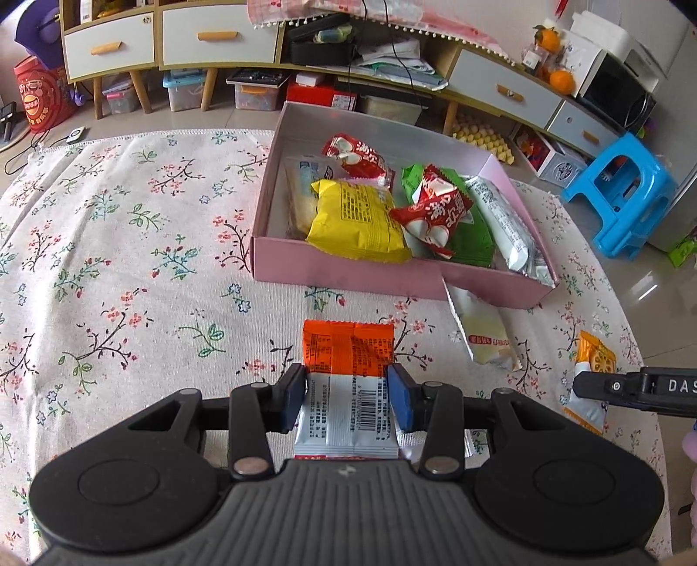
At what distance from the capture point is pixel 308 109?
0.289 m

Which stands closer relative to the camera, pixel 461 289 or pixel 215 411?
pixel 215 411

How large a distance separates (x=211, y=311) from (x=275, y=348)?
49 mm

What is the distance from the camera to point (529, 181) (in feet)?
3.559

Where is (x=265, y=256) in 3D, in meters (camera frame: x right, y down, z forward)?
(-0.050, -0.024, 0.197)

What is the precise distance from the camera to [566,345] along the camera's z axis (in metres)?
0.257

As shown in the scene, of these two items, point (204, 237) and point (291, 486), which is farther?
point (204, 237)

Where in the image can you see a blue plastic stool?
[623,197]

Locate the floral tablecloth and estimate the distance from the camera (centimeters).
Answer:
[131,262], 20.3 centimeters

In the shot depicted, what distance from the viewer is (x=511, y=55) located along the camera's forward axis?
0.797 meters

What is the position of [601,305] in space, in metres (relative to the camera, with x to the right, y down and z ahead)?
(0.311, 0.012, 0.305)

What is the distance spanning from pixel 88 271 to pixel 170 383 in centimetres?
11.9

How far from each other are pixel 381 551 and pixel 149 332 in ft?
0.639

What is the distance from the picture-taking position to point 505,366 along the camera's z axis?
0.737ft

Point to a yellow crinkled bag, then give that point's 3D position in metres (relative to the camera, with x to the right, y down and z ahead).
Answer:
(358, 220), at (0.007, -0.044, 0.183)

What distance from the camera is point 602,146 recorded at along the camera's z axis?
3.231 feet

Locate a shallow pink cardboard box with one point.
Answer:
(348, 267)

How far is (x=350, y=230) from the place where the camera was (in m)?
0.177

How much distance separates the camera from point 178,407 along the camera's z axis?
8.4 cm

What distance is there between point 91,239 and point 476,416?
28.6cm

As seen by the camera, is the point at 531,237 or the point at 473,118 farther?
the point at 473,118

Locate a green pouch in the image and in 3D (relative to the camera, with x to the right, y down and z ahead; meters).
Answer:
(471, 237), at (0.101, -0.047, 0.244)

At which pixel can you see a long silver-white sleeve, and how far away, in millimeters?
(502, 221), 248 millimeters
